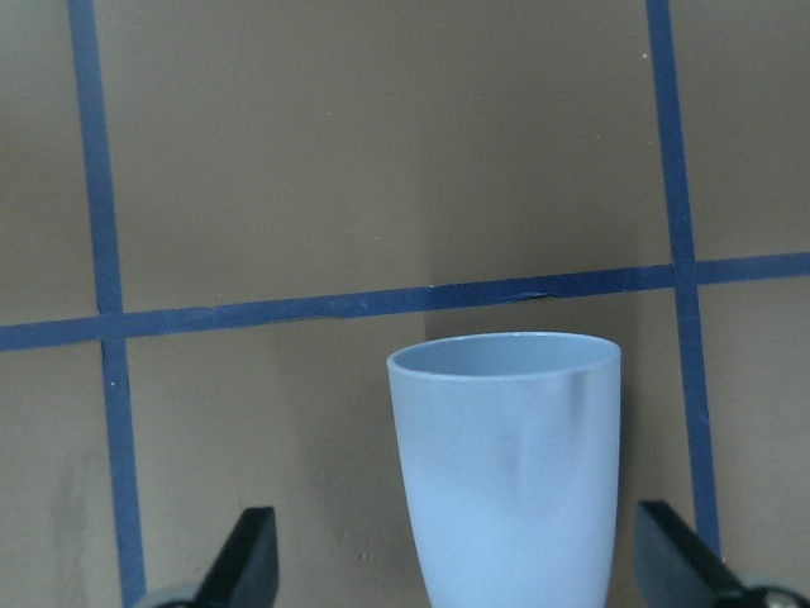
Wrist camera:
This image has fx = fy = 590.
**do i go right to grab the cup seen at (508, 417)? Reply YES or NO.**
YES

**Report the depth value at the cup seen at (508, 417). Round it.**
7 in

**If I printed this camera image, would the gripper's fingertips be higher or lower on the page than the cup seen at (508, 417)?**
lower

